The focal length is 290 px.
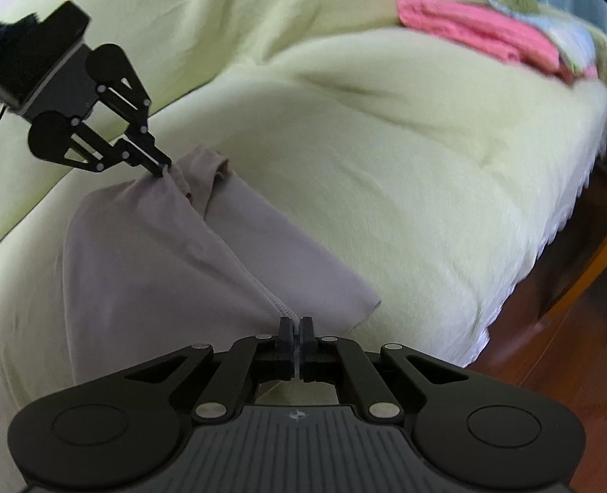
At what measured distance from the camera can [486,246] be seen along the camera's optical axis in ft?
0.668

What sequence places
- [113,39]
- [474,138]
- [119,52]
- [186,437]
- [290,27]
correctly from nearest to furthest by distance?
1. [186,437]
2. [119,52]
3. [474,138]
4. [113,39]
5. [290,27]

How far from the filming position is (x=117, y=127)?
45.1cm

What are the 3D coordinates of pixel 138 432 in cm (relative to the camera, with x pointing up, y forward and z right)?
(-3.7, 4.2, -3.3)

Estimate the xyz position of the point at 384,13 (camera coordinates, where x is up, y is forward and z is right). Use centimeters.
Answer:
(57.2, 52.6, 19.9)

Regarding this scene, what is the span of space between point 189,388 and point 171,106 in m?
0.576

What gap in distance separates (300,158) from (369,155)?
7.1cm

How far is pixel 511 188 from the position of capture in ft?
0.754

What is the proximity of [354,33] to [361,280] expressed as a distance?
627 mm

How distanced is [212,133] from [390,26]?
1.845ft

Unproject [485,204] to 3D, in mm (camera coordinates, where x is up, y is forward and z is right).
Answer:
(38, 221, 160)

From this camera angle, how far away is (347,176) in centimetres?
26.3

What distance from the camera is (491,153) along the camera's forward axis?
0.831 ft

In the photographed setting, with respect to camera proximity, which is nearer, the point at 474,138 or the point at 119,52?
the point at 119,52

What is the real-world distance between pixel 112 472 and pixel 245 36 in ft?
2.147

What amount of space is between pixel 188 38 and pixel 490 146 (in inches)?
20.81

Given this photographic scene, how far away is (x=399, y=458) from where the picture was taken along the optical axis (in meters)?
0.039

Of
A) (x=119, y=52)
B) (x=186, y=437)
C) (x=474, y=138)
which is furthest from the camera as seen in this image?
(x=474, y=138)

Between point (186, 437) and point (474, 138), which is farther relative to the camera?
point (474, 138)

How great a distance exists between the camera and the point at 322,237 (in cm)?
22.6

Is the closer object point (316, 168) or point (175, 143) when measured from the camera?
point (316, 168)

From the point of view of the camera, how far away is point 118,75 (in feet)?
0.613

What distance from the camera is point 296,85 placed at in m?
0.411
